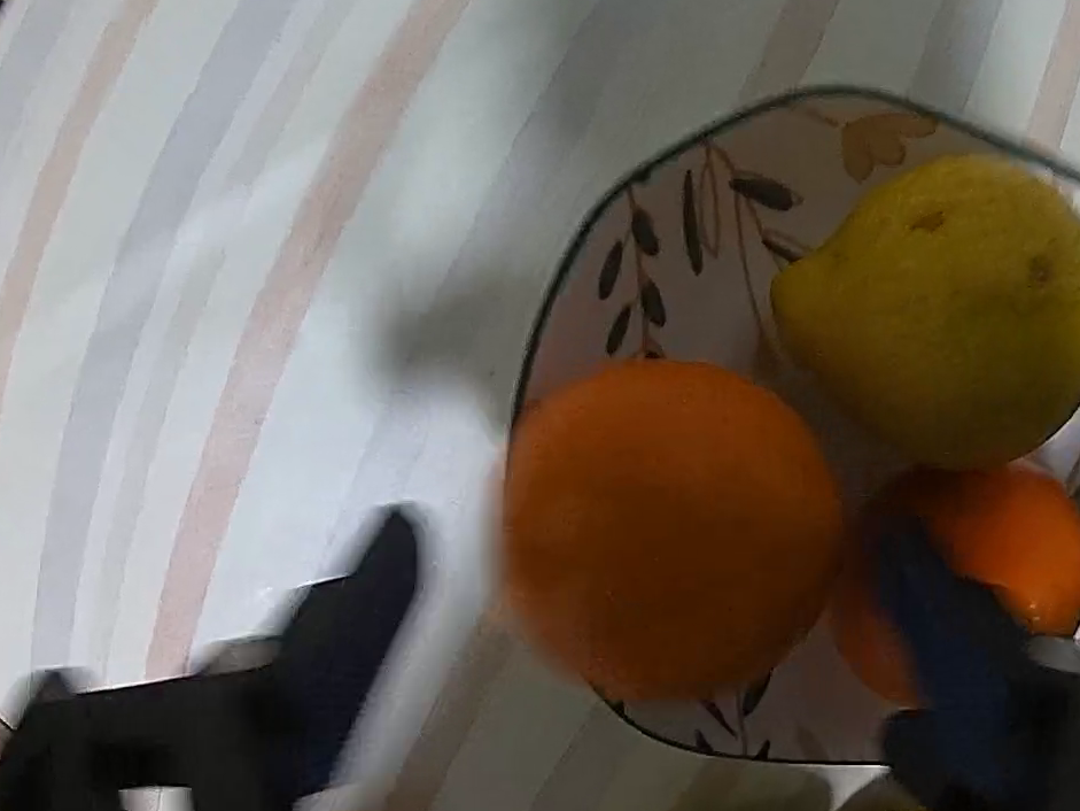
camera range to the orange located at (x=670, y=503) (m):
0.101
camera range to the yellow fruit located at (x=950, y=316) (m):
0.105
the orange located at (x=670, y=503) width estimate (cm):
5.6
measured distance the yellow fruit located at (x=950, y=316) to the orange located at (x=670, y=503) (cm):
5.3
